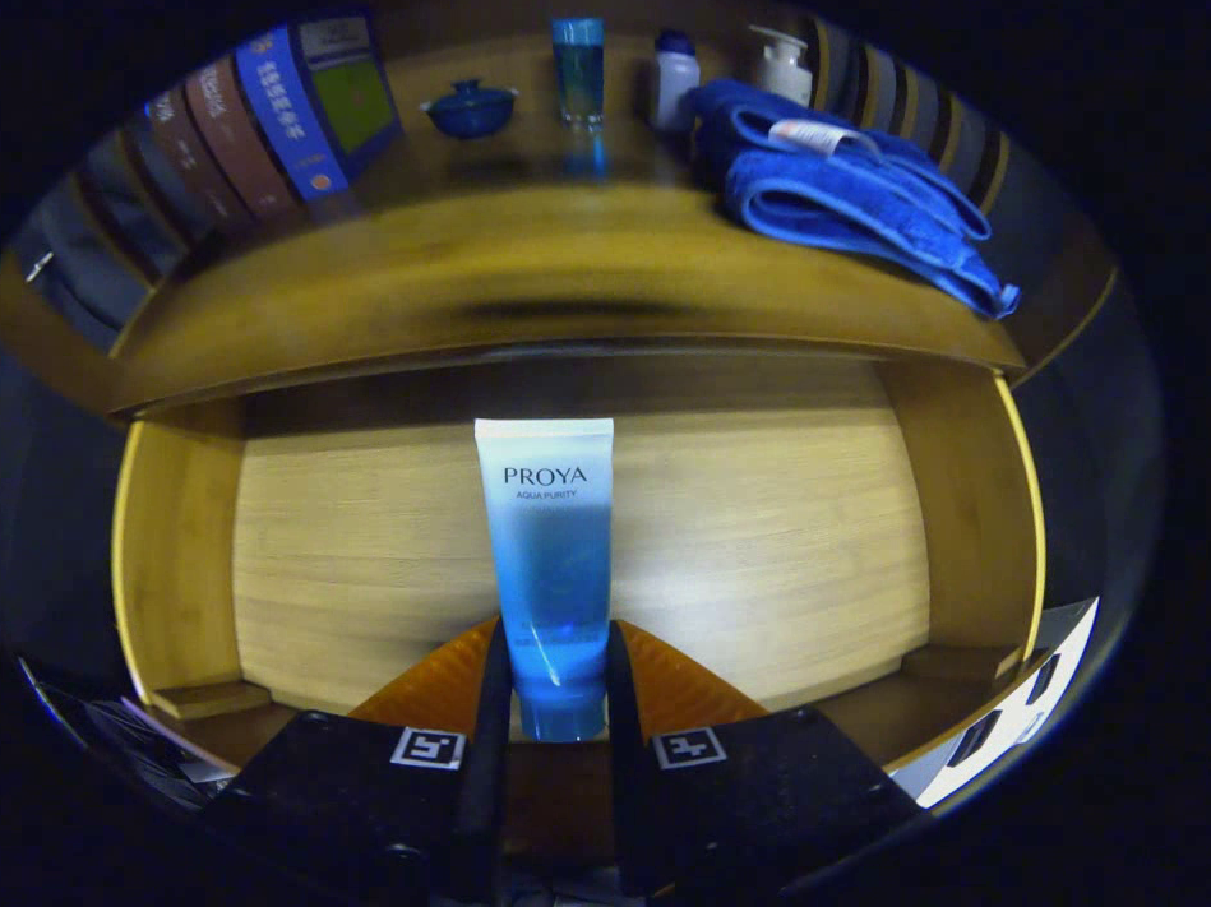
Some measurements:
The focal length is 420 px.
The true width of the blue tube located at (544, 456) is 3.1 centimeters.
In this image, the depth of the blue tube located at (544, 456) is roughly 10.1 centimeters.
